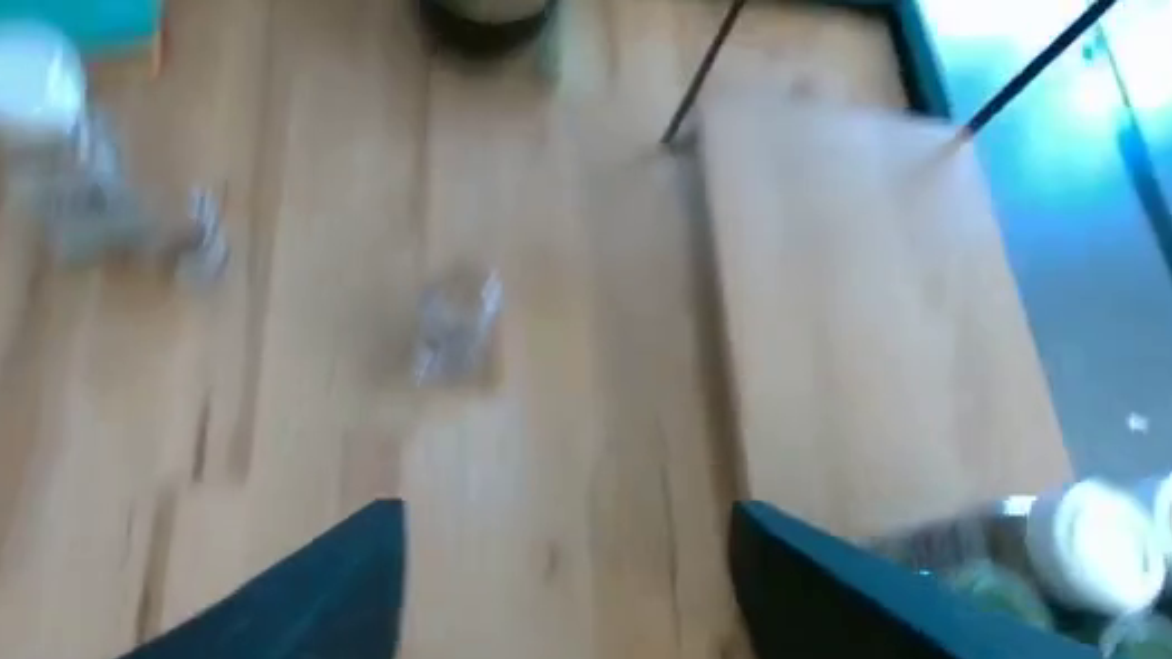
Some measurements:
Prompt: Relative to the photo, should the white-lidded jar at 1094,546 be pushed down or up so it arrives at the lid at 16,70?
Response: up

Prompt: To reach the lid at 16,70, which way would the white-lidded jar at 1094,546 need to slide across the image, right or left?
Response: left

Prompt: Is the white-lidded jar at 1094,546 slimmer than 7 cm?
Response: yes

